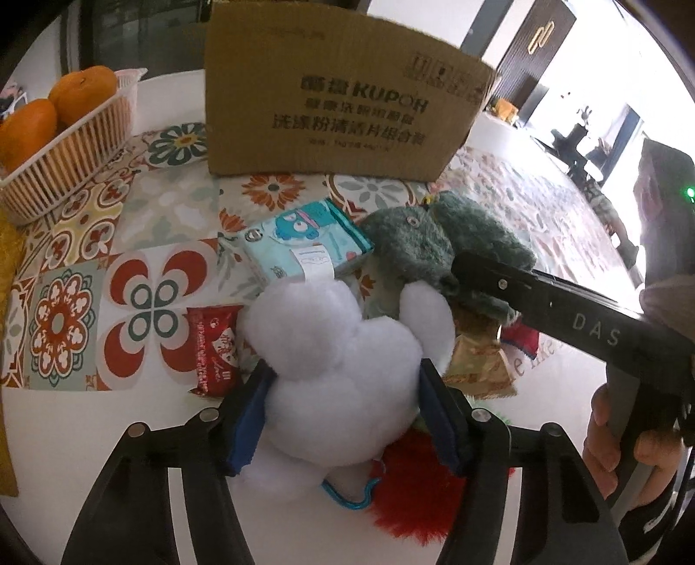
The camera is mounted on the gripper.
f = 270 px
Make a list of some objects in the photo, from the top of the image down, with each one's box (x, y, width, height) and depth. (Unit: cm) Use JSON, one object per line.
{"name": "light blue tissue pack", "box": [239, 199, 135, 87], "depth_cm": 14.6}
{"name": "red snack packet", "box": [188, 305, 55, 92], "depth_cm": 12.6}

